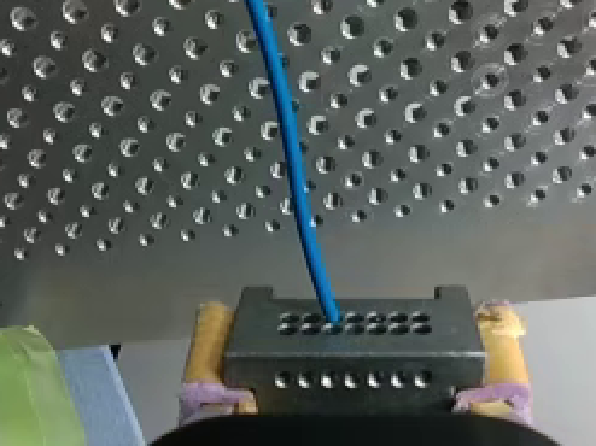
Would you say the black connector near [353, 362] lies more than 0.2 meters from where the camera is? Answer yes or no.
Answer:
No.
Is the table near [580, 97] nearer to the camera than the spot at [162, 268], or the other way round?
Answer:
table near [580, 97]
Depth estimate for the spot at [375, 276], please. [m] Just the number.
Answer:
0.351
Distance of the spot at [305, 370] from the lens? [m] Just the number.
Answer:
0.107
